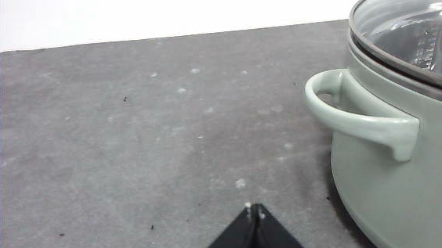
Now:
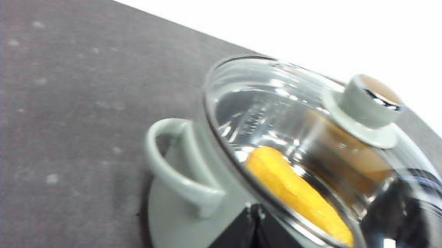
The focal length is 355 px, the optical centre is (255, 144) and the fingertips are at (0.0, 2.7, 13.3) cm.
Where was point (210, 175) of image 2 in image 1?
[392, 107]
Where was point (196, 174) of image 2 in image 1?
[373, 111]
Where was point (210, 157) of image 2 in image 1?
[384, 89]
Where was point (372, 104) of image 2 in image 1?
out of view
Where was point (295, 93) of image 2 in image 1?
out of view
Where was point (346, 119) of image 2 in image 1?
out of view
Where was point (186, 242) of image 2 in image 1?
[392, 198]
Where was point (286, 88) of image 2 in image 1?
out of view
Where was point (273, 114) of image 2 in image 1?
out of view
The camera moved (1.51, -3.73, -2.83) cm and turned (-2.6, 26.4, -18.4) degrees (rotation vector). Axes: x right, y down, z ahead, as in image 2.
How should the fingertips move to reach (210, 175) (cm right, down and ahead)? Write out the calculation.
Match in image 1: (392, 107)
Lens distortion: small
Corrected for the turn = (392, 107) rotated by (2.6, -26.4, 18.4) degrees = (232, 111)
Parallax in y = 111 - 175 = -64 px
Pixels from centre = 111 - 144 = -33 px
Depth = (focal length * move down - pixels from centre * move ahead) / parallax = (355 * (-3.73) - (-33) * (-2.83)) / (-64) = (-1324.15 - 93.39) / (-64) = -1417.54 / (-64) = 22.1 cm
Right of the camera = (x - centre x) * depth / focal length = (210 - 255) * 22.1 / 355 = -2.8 cm
Down from the camera = (y - centre y) * depth / focal length = (175 - 144) * 22.1 / 355 = 1.9 cm
From the fingertips = (right, down, depth) - fingertips = (-2.8, 1.9, 22.1) - (0.0, 2.7, 13.3) = (-2.8, -0.8, 8.8) cm
Between the fingers? no
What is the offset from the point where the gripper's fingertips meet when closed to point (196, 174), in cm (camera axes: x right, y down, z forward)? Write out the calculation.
Match in image 1: (373, 111)
Lens distortion: small
Corrected for the turn = (373, 111) rotated by (2.6, -26.4, 18.4) degrees = (215, 108)
Parallax in y = 108 - 174 = -66 px
Pixels from centre = 108 - 144 = -36 px
Depth = (focal length * move down - pixels from centre * move ahead) / parallax = (355 * (-3.73) - (-36) * (-2.83)) / (-66) = (-1324.15 - 101.88) / (-66) = -1426.03 / (-66) = 21.6 cm
Right of the camera = (x - centre x) * depth / focal length = (196 - 255) * 21.6 / 355 = -3.6 cm
Down from the camera = (y - centre y) * depth / focal length = (174 - 144) * 21.6 / 355 = 1.8 cm
From the fingertips = (right, down, depth) - fingertips = (-3.6, 1.8, 21.6) - (0.0, 2.7, 13.3) = (-3.6, -0.9, 8.3) cm
Between the fingers? no
